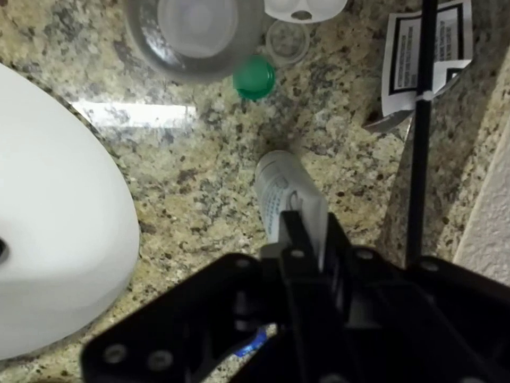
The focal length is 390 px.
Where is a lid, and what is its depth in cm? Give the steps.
Pixel: (197, 22)
Edge pixels: (160, 28), (236, 28)
Size in the image = 236 - 160 = 76 px
True size ≈ 2.5 cm
Distance = focal length · true size / size in the image = 390 · 2.5 / 76 = 12.8 cm
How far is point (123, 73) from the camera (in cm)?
28.2
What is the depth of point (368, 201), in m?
0.358
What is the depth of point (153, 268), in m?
0.364
